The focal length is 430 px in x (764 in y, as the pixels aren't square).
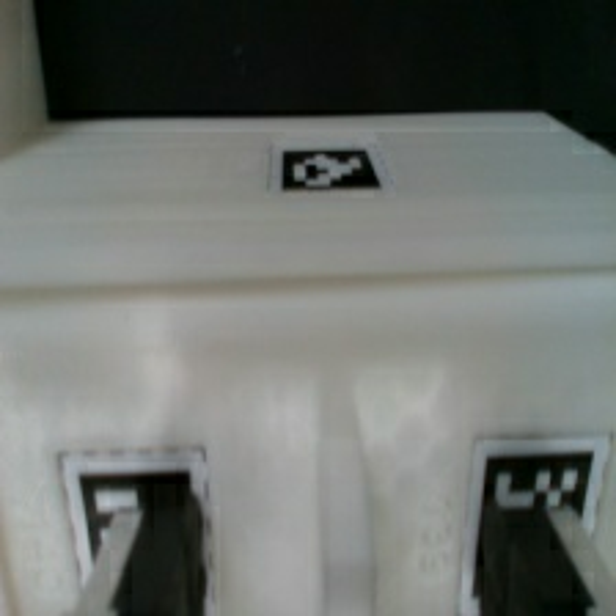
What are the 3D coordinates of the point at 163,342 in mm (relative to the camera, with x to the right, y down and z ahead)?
(-25, 4, 72)

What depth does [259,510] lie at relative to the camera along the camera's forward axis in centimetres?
8.0

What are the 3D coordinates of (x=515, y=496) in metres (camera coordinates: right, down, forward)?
(0.037, 0.020, 0.079)

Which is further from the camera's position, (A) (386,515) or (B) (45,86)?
(B) (45,86)

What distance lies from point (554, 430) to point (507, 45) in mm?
66

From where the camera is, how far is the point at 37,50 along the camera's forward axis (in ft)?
0.364

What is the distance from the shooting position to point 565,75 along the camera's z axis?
121 millimetres

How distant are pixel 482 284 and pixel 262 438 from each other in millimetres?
40

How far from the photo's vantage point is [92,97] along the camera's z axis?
115mm

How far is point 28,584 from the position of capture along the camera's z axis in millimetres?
83

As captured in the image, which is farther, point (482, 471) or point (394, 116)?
point (394, 116)

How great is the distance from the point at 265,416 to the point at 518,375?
0.145 feet

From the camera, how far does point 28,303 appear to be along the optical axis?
69mm

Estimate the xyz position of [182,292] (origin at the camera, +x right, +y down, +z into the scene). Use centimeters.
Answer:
(-2.1, -0.1, 7.0)

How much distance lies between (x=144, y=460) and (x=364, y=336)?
1.54 inches

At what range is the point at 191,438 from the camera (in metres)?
0.075

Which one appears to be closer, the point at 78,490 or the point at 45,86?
the point at 78,490

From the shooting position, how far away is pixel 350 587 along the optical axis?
0.279 feet

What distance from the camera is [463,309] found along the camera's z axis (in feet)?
0.237

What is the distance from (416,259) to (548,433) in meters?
0.031
